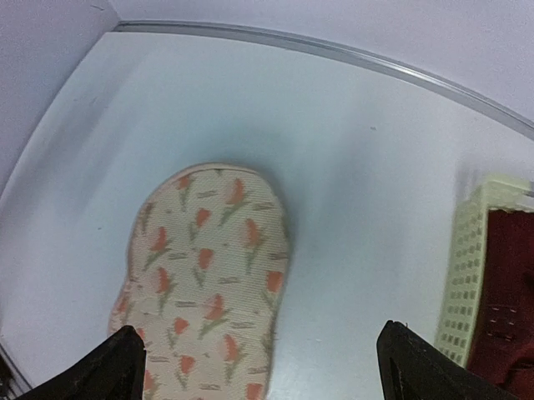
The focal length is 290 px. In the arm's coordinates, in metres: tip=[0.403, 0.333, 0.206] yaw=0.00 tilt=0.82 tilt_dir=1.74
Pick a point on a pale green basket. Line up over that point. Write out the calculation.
Pale green basket: at (501, 192)
Spot straight below the gripper: (297, 315)
Offset right in the image ≈ 0.218 m
Offset up in the image ≈ 0.096 m
Image right, in the arm's axes = (cos(yaw), sin(yaw)) = (cos(0.00), sin(0.00)) = (1.000, 0.000)
Image up, in the arm's axes = (-sin(yaw), cos(yaw)) = (0.000, 1.000)
Move = offset right × image right + offset up × image up = 0.218 × (1.000, 0.000) + 0.096 × (0.000, 1.000) = (0.218, 0.096) m
Target = tip + move = (0.403, 0.333) + (0.218, 0.096) = (0.621, 0.429) m
Distance to move = √(0.218² + 0.096²) = 0.238 m
Already lined up (within 0.02 m)? 0.238 ≥ 0.02, so no
